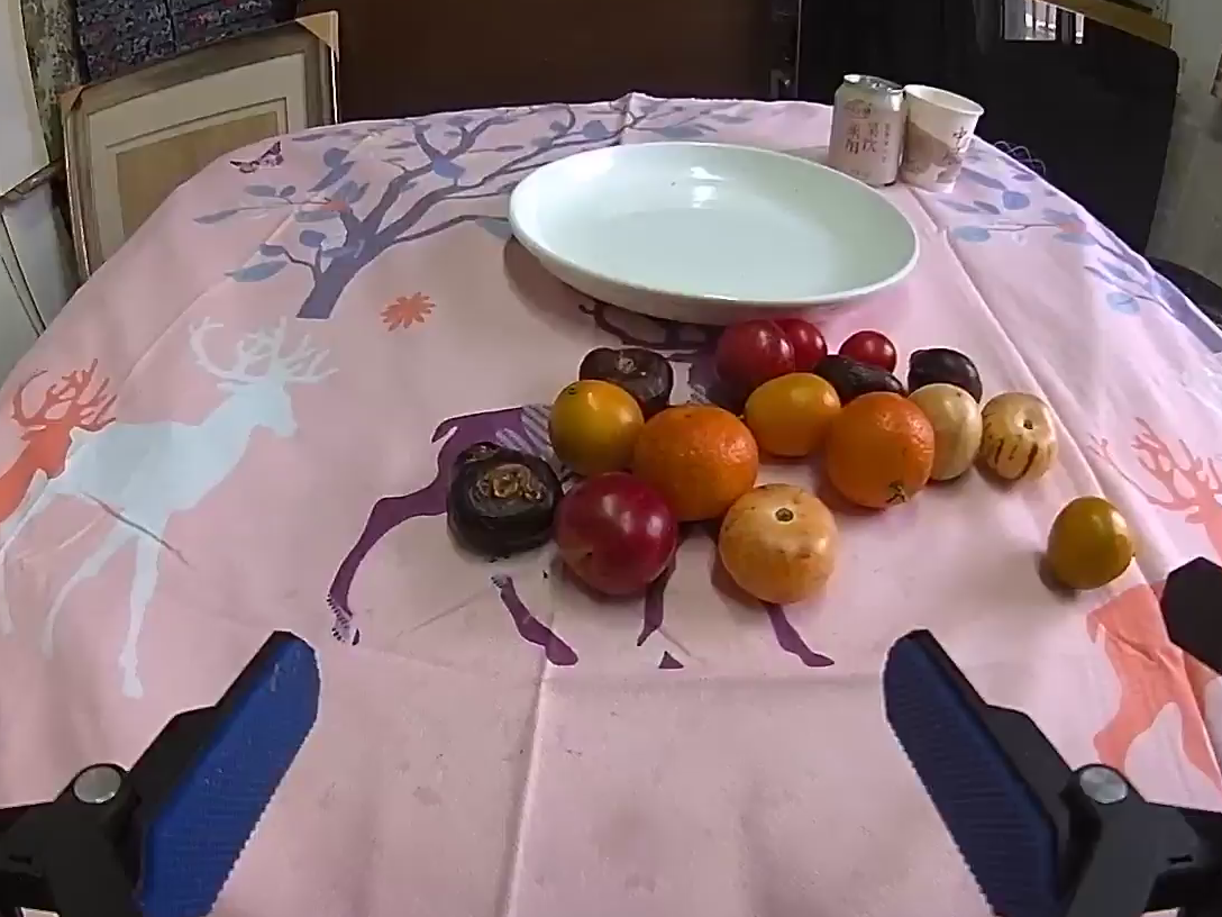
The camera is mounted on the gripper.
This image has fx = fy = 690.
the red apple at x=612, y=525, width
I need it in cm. about 3.8 cm
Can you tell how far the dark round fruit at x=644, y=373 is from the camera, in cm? about 30.3 cm
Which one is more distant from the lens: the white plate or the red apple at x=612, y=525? the white plate
